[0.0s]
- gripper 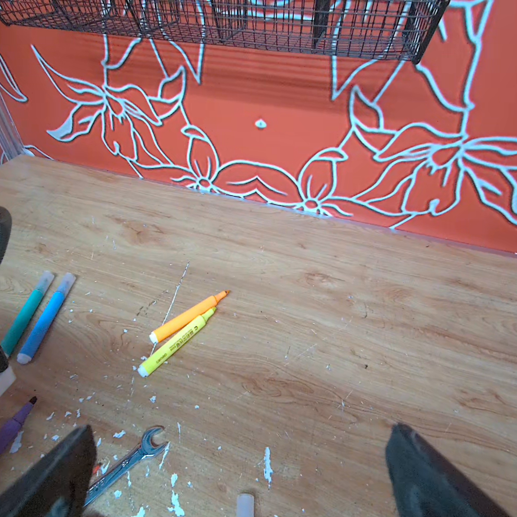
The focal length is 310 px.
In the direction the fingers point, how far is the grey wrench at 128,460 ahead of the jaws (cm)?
12.8

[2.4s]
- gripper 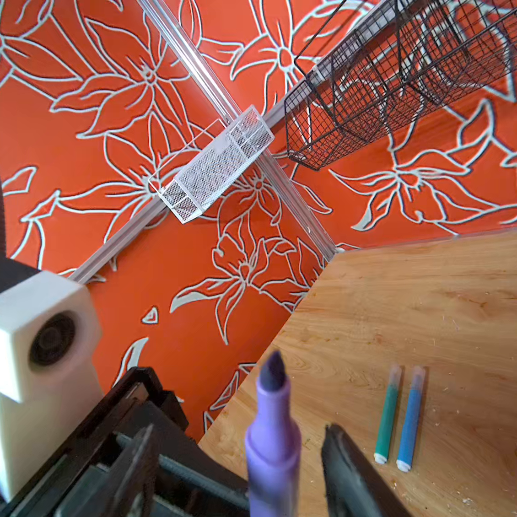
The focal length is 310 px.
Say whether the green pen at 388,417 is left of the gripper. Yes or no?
no

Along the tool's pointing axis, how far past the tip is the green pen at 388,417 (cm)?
22.2

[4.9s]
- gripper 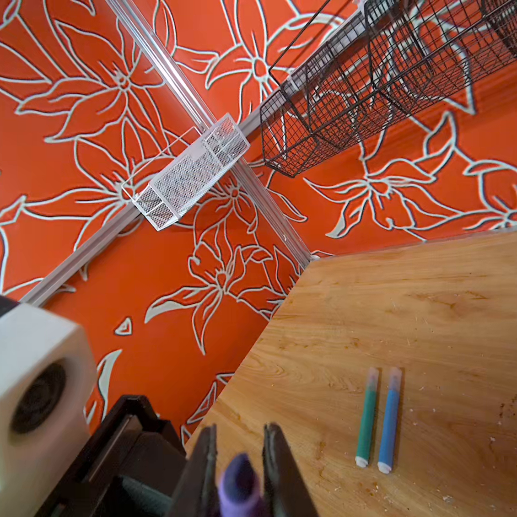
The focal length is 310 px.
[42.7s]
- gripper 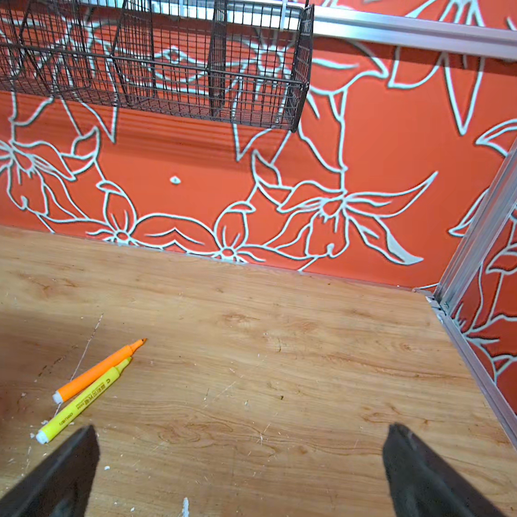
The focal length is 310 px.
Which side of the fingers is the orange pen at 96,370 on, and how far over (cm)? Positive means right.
-17.6

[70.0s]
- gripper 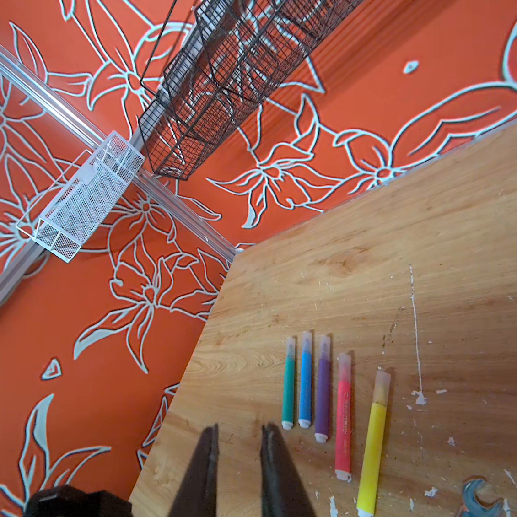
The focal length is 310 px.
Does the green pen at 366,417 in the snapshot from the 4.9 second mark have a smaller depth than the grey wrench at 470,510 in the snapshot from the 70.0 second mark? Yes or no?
no

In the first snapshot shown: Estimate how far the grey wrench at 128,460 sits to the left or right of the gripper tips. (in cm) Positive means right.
-10.7

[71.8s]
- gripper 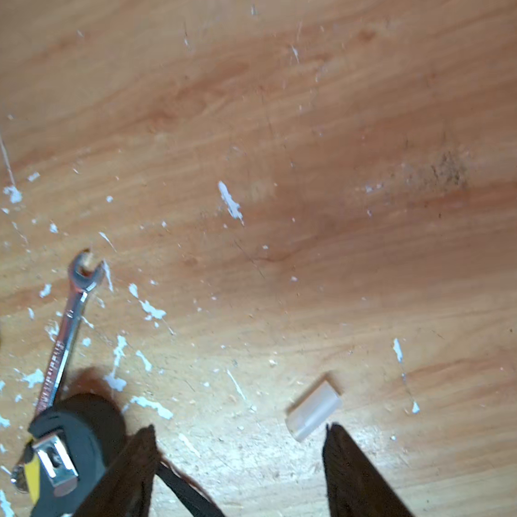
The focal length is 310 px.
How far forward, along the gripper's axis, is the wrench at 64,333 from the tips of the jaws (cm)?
11.9

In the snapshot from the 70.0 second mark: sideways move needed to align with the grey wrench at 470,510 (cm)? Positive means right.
18.1

